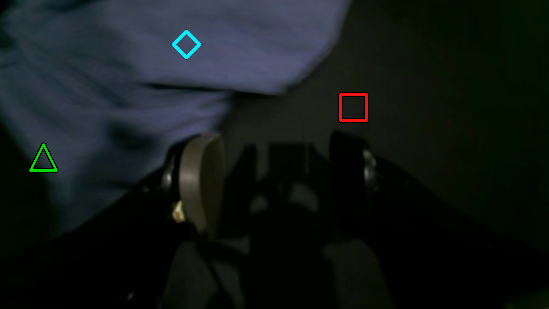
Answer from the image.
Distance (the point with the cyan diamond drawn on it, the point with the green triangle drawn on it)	0.176 metres.
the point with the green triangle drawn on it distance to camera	0.240 metres.
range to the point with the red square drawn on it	0.264 metres.
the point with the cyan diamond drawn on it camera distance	0.238 metres.
